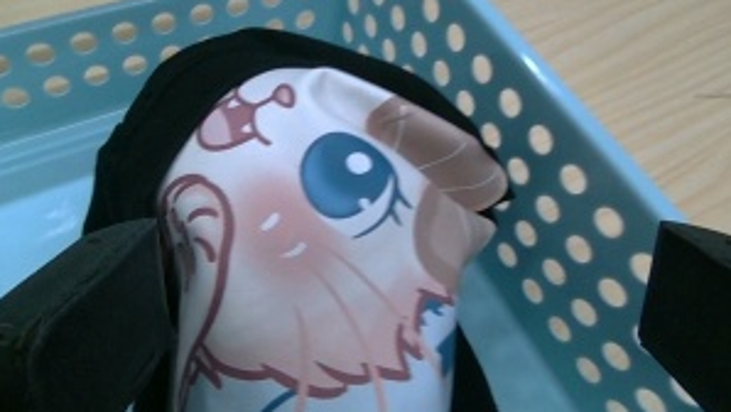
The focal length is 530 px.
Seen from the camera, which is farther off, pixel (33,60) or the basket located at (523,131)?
Pixel (33,60)

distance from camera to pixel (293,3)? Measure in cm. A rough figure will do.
23 centimeters

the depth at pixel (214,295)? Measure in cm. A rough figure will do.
11 centimeters

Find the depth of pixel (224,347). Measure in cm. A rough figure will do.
10 centimeters

